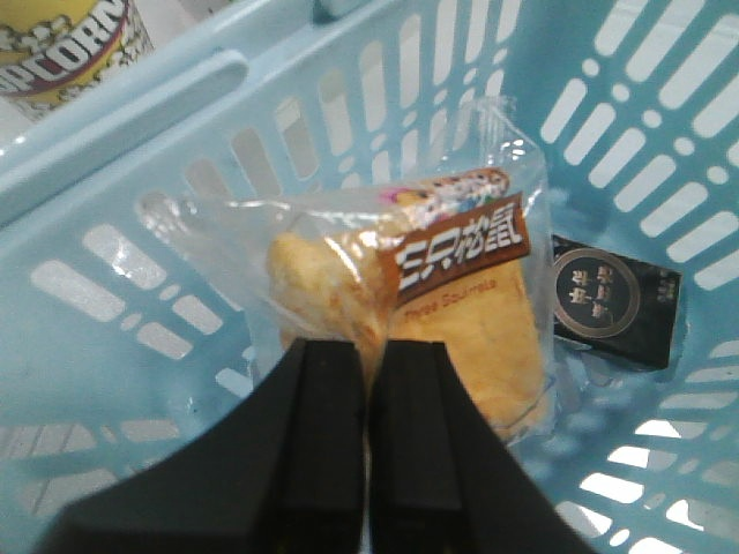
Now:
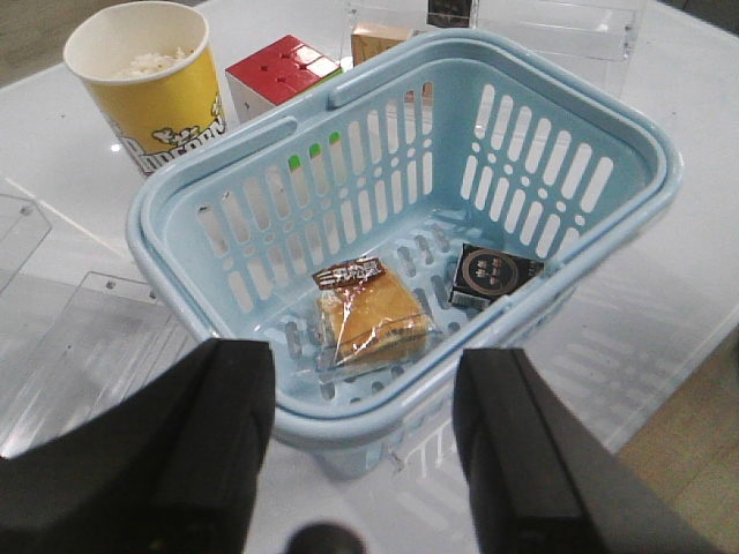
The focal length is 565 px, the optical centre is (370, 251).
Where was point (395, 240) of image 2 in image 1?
hidden
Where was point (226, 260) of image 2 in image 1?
[126, 317]
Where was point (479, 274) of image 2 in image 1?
[576, 297]
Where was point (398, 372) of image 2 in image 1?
hidden
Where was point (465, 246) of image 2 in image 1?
[555, 241]
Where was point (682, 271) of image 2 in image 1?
out of view
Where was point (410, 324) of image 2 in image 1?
hidden
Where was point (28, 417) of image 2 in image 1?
out of view
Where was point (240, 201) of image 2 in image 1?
[133, 235]
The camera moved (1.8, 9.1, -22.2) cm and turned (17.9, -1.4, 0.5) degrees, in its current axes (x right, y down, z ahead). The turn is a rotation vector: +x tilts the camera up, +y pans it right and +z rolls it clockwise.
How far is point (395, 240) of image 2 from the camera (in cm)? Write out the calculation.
Same point in image 1: hidden, so can't triangulate
Estimated depth ≈ 55.4 cm
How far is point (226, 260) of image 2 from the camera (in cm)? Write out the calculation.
Same point in image 1: (126, 317)
Lens distortion: small
With the camera's turn undone = (126, 317) rotated by (-17.9, 1.4, -0.5) degrees = (122, 510)
Parallax in y = 510 - 260 = 250 px
Pixels from centre = 510 - 251 = 259 px
Depth = (focal length × move down - pixels from centre × move ahead) / parallax = (565 × 9.1 - 259 × (-22.2)) / 250 = (5141.5 - (-5749.8)) / 250 = 10891.3 / 250 = 43.6 cm
